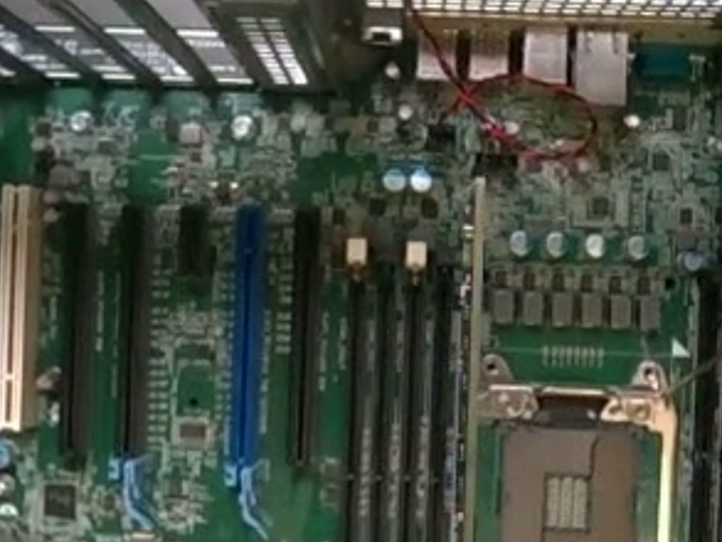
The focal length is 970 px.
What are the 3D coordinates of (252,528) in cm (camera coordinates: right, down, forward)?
(-3.9, 9.3, 34.8)

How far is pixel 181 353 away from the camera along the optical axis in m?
0.351

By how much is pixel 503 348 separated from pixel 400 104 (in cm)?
9.5

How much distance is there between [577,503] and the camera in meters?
0.343

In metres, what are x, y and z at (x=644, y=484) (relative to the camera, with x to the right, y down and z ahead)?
(0.102, 0.077, 0.343)

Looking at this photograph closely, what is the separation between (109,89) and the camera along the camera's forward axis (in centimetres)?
35.4

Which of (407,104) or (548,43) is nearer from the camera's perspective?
(548,43)

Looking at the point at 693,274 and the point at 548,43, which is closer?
the point at 548,43

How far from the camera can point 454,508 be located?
34.5 centimetres

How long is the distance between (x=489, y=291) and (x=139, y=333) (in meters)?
0.125

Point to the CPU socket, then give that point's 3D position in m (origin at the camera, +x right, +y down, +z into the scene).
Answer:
(575,496), at (0.077, 0.081, 0.343)

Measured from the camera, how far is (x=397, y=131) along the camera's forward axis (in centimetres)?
34.9

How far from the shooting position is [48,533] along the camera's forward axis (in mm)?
351

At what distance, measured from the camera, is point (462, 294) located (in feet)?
1.138

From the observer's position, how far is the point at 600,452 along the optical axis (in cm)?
34.3

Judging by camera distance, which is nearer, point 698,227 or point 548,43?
point 548,43

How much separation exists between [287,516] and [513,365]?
98 mm

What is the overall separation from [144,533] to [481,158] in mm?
181
